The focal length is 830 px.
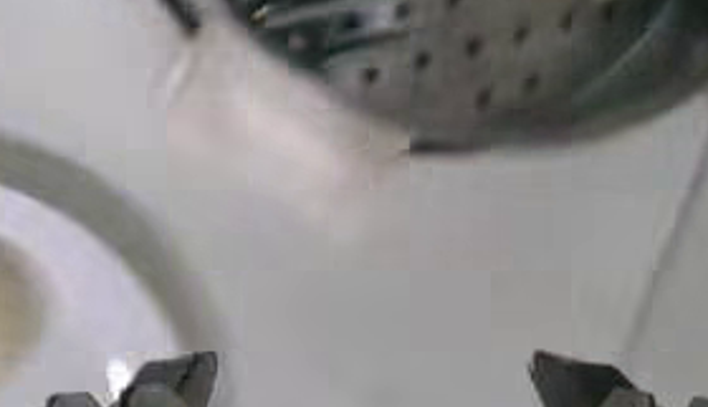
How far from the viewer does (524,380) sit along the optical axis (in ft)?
1.745

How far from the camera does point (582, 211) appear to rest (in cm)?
53.9

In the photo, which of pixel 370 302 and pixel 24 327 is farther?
pixel 370 302

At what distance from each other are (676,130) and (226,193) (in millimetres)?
302

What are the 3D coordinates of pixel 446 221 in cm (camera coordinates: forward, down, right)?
(51.4, 1.1, 5.7)

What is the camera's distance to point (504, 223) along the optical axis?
0.524 m

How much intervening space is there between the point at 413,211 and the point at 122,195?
17.2cm

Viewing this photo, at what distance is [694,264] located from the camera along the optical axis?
528 millimetres

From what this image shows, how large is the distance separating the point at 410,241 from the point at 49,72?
0.758 feet

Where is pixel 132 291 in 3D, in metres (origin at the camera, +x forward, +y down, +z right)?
(0.454, 0.048, -0.122)

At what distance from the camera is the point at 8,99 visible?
0.444 metres

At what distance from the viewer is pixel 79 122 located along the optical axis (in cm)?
45.4

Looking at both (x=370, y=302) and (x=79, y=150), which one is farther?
(x=370, y=302)

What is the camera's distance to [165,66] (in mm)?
466

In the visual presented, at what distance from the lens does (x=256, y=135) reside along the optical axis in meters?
0.481

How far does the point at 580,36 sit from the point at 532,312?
8.32 inches

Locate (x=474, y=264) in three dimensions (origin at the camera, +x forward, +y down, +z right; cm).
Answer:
(52.0, 3.7, 7.4)

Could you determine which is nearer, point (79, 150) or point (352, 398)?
point (79, 150)

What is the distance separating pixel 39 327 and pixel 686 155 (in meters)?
0.420

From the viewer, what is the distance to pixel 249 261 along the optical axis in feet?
1.582

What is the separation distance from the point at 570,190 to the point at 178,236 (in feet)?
0.817
